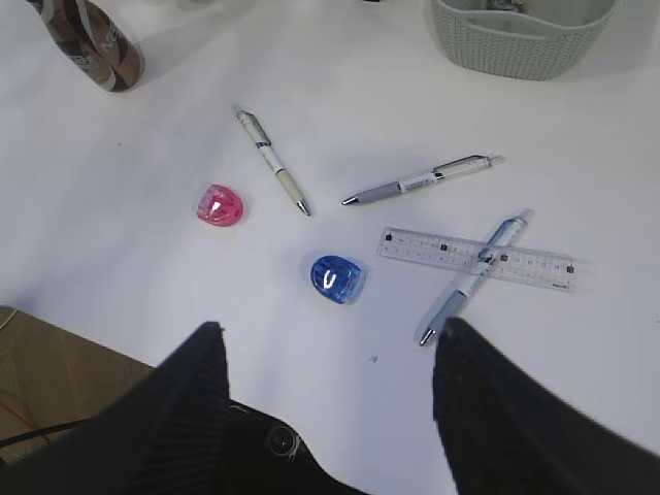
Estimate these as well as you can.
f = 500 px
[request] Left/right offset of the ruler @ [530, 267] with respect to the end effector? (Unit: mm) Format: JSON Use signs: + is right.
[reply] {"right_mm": 170}
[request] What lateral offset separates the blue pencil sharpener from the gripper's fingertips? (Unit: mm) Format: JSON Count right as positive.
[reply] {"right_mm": 12}
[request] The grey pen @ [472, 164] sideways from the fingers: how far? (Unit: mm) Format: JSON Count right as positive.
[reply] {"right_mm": 138}
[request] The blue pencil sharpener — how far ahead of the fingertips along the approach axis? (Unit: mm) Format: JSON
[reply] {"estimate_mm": 279}
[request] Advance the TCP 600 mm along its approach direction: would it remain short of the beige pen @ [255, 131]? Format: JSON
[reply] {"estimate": false}
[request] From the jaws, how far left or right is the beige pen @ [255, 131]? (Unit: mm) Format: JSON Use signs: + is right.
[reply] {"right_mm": -65}
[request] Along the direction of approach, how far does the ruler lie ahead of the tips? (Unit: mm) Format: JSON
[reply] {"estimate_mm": 259}
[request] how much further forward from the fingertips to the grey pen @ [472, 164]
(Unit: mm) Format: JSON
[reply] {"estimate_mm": 337}
